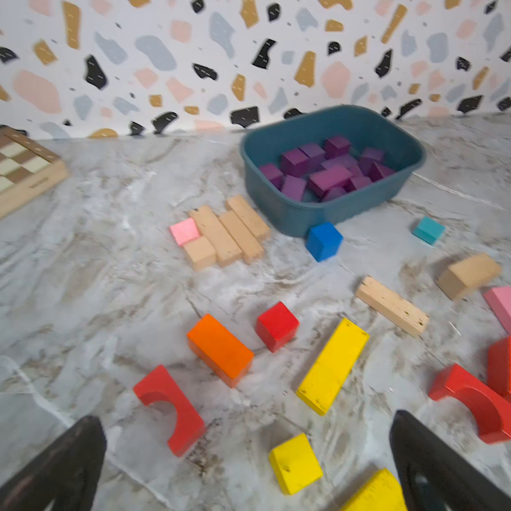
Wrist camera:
With the gripper opened to 14 mm, will the orange bar located at column 216, row 346 fit between the fingers?
A. No
B. Yes
Answer: A
What's the real length of the orange bar located at column 216, row 346, longest dimension?
A. 58 mm
B. 123 mm
Answer: A
Please identify which of the teal cube located at column 429, row 229 and the orange bar located at column 216, row 346 is nearest the camera.
A. the orange bar
B. the teal cube
Answer: A
